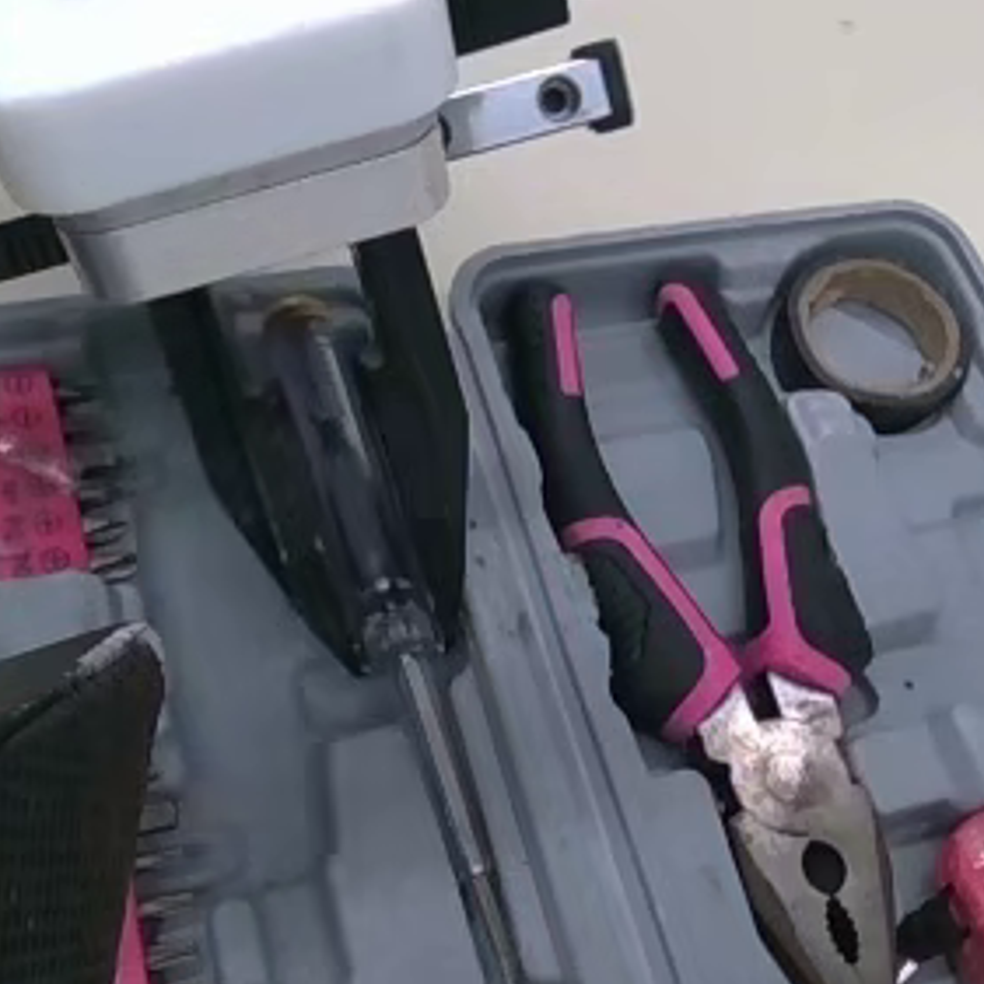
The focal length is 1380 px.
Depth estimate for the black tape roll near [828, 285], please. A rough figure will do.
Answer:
12 inches
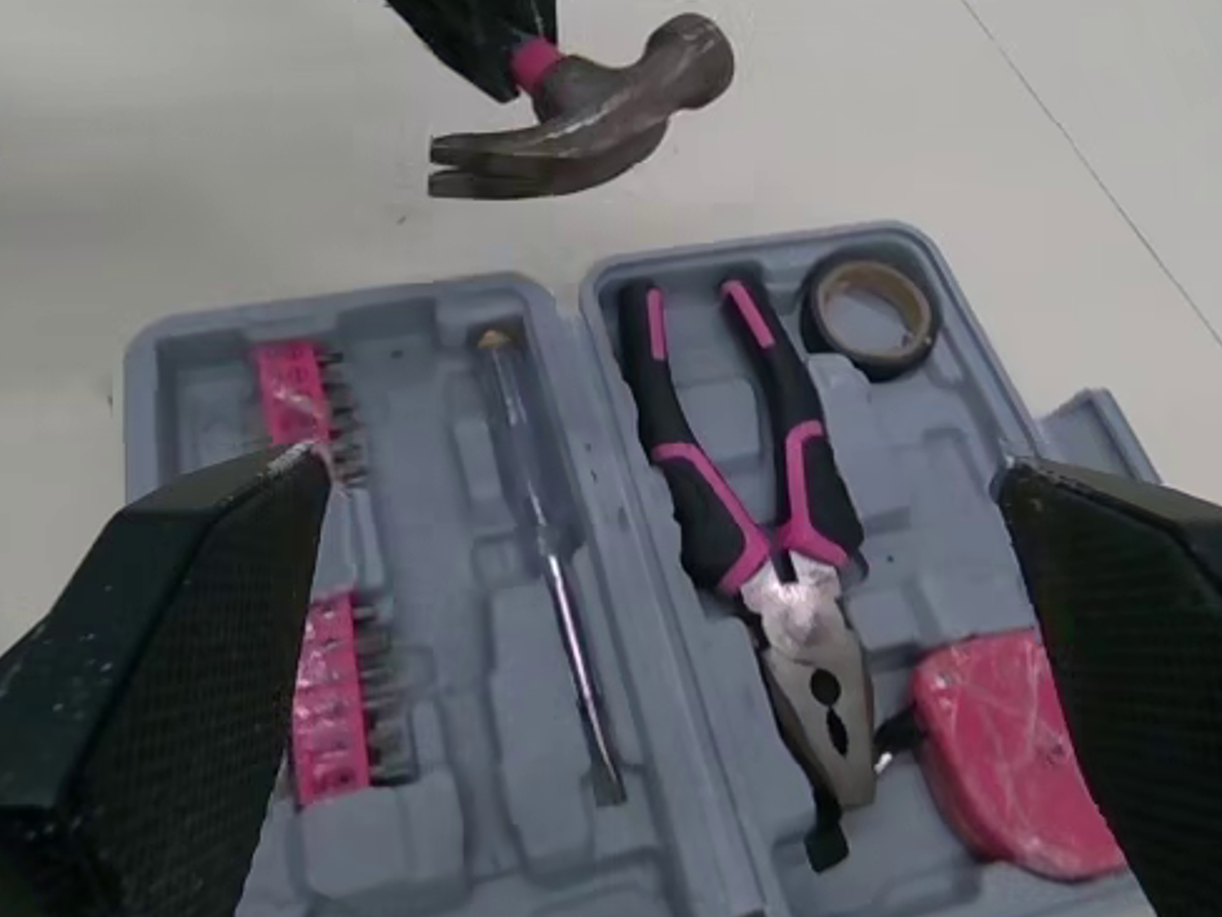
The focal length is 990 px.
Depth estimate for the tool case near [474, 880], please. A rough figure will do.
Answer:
8 inches
